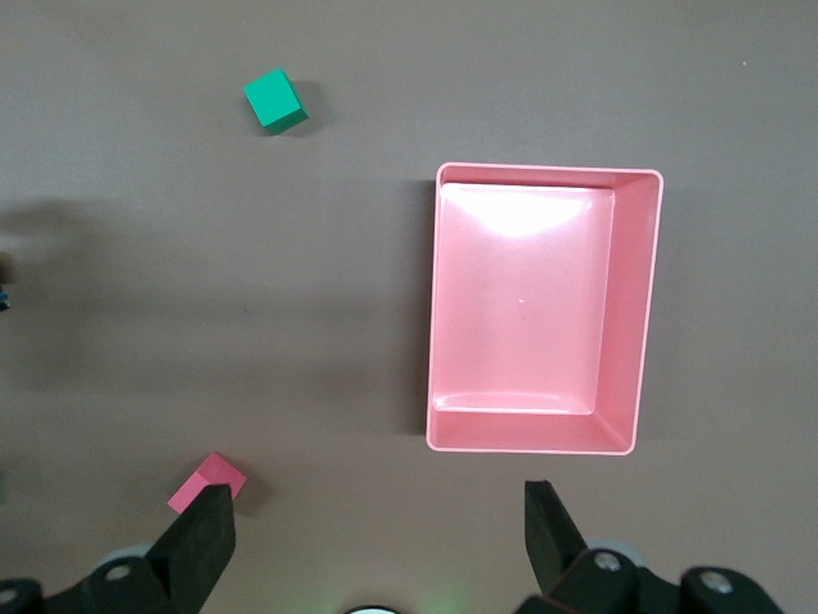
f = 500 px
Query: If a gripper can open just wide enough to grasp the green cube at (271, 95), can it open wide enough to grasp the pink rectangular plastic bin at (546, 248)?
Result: no
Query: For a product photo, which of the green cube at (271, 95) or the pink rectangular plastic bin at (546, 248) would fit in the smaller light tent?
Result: the green cube
